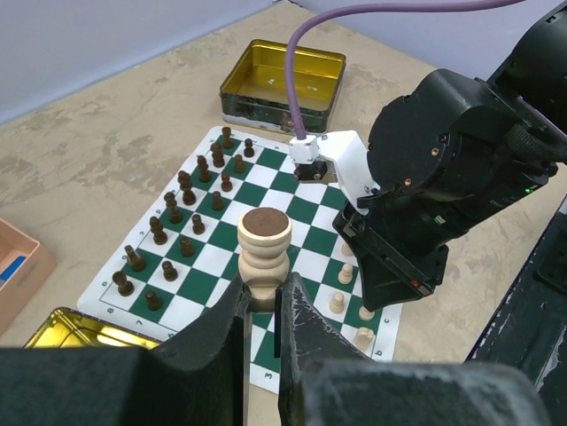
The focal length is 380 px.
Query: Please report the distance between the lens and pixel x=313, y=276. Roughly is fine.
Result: 440 mm
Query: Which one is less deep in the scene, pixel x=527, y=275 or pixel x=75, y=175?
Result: pixel x=527, y=275
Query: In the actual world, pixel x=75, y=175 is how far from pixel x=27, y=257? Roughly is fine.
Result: 167 mm
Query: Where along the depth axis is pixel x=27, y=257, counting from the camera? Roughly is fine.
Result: 401 mm
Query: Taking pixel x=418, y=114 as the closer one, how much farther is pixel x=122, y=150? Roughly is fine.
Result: 366 mm
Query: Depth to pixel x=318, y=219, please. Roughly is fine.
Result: 492 mm
